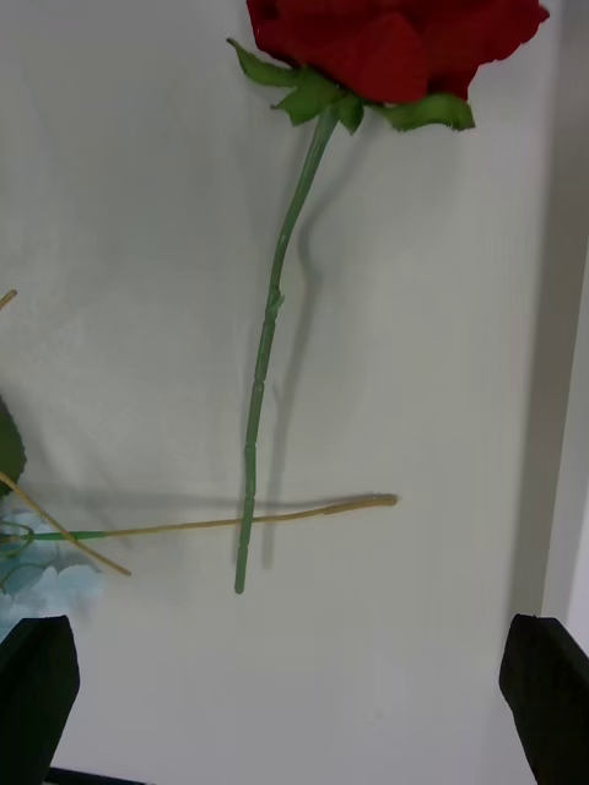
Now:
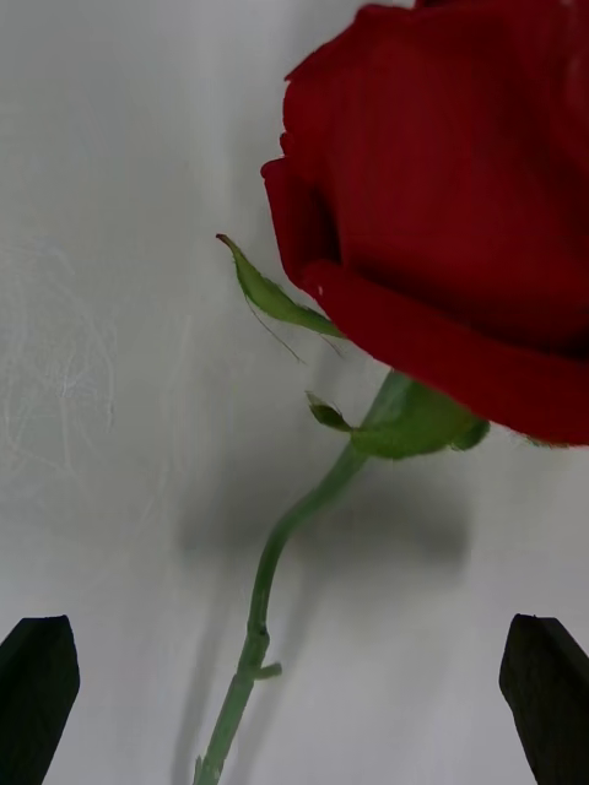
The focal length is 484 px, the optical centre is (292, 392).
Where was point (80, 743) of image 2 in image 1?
[187, 411]
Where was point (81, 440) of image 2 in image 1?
[173, 203]
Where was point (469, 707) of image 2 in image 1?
[421, 367]
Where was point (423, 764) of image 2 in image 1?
[396, 413]
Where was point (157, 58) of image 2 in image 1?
out of view
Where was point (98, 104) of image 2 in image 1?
out of view
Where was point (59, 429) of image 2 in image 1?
[160, 198]
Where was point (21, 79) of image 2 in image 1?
out of view
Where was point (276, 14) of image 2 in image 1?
out of view
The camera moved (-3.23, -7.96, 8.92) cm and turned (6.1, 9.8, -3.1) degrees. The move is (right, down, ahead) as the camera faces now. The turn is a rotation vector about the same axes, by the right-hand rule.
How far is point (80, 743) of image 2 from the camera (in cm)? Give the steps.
Same point in image 1: (187, 411)
Lens distortion: too large to triangulate
Depth by eye: about 15.1 cm
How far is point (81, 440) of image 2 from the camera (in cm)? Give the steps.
Same point in image 1: (173, 203)
Lens distortion: small
Without the rotation = (173, 203) rotated by (-6.1, -9.8, 3.1) degrees = (96, 243)
Parallax in y = 243 - 440 = -197 px
Pixels from centre = 243 - 392 = -149 px
Depth = (focal length * move down - pixels from centre * move ahead) / parallax = (484 * (-7.96) - (-149) * 8.92) / (-197) = (-3852.64 - (-1329.08)) / (-197) = -2523.56 / (-197) = 12.8 cm
